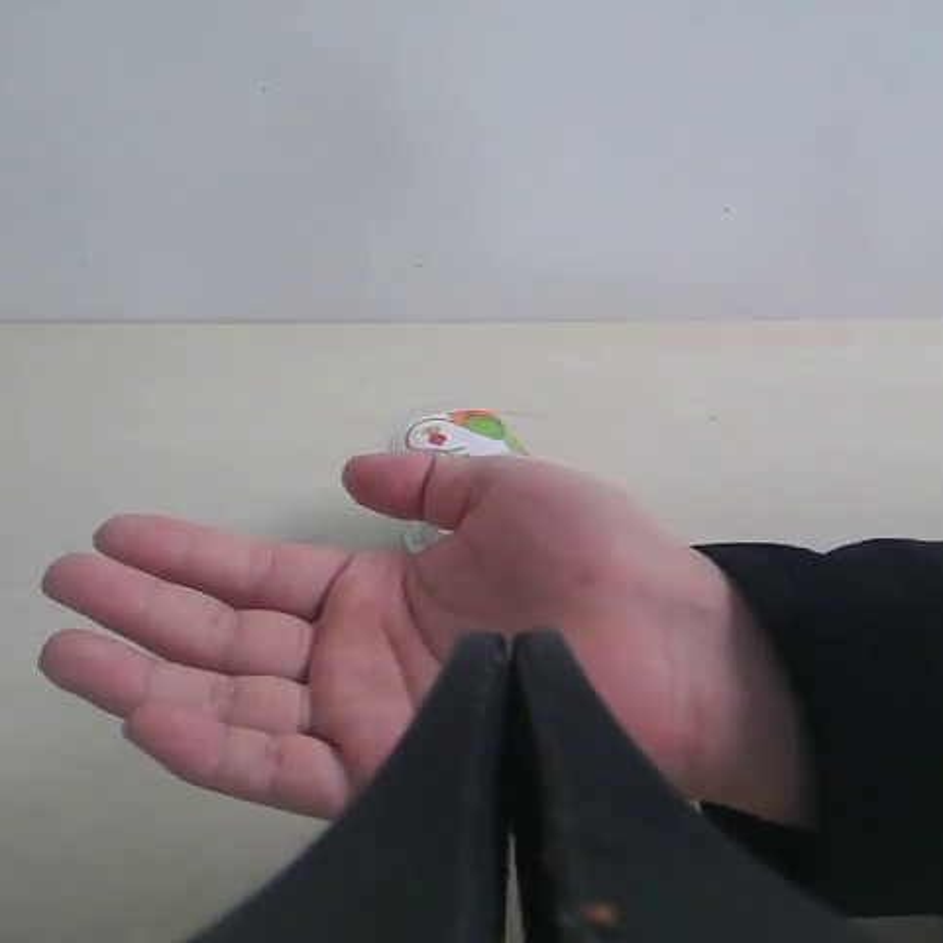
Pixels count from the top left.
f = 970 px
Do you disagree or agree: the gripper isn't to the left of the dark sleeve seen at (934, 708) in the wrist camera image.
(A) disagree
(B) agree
A

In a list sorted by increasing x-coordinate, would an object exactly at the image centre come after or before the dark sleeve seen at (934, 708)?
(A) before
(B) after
A

